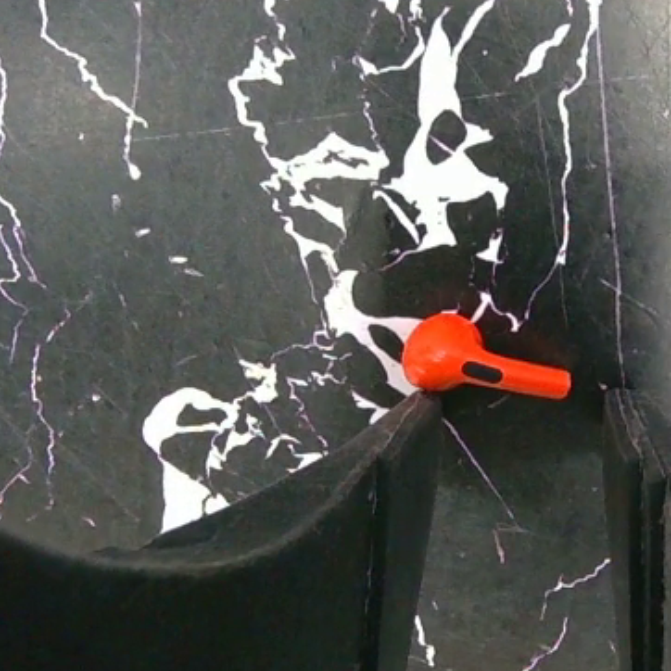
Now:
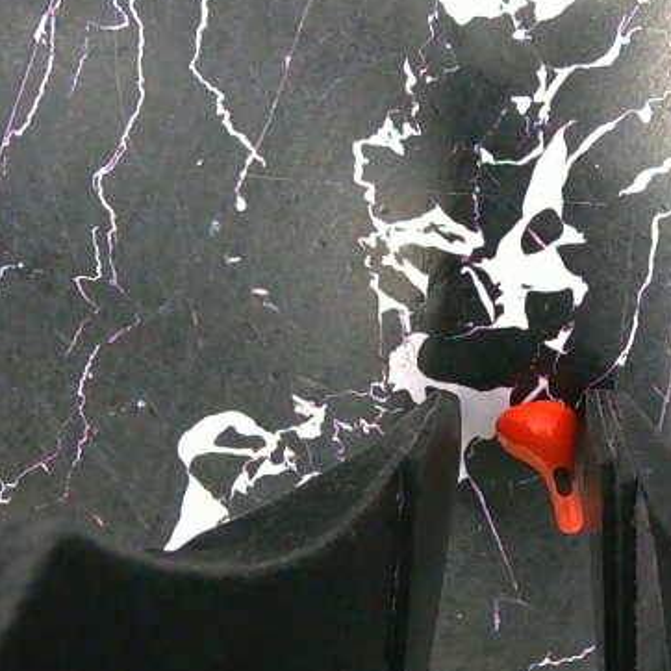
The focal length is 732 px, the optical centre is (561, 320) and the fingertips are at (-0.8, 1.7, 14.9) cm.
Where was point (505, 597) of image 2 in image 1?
[503, 528]
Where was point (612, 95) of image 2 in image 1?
out of view
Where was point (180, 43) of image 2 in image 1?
[25, 12]
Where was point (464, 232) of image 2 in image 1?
[365, 154]
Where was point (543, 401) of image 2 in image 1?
[490, 317]
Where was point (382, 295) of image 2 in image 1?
[300, 238]
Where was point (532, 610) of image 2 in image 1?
[534, 536]
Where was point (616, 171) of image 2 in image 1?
[507, 54]
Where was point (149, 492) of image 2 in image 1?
[128, 484]
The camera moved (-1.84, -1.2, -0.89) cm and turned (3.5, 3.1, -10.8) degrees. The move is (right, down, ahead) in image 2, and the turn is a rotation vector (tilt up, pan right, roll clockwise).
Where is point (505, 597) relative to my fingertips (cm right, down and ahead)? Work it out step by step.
Same point in image 1: (503, 528)
Lens distortion: small
Without the rotation = (503, 528) rotated by (-3.5, -3.1, 10.8) degrees = (418, 560)
Shift in x = 418 - 505 = -87 px
Pixels from centre = 418 - 561 = -143 px
Depth = (focal length × move right - pixels from centre × move ahead) / shift = (732 × (-1.84) - (-143) × (-0.89)) / (-87) = (-1346.88 - 127.27) / (-87) = -1474.15 / (-87) = 16.9 cm
Right of the camera = (x - centre x) × depth / focal length = (505 - 561) × 16.9 / 732 = -1.3 cm
Down from the camera = (y - centre y) × depth / focal length = (597 - 320) × 16.9 / 732 = 6.4 cm
From the fingertips = (right, down, depth) - fingertips = (-1.3, 6.4, 16.9) - (-0.8, 1.7, 14.9) = (-0.5, 4.7, 2.0) cm
Between the fingers? no
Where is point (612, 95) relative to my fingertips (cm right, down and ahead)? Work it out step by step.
Same point in image 1: out of view, so can't triangulate
Estimated depth ≈ 13.2 cm
Right of the camera = (x - centre x) × depth / focal length = (612 - 561) × 13.2 / 732 = 0.9 cm
Down from the camera = (y - centre y) × depth / focal length = (95 - 320) × 13.2 / 732 = -4.1 cm
From the fingertips = (right, down, depth) - fingertips = (0.9, -4.1, 13.2) - (-0.8, 1.7, 14.9) = (1.7, -5.8, -1.7) cm
Between the fingers? no
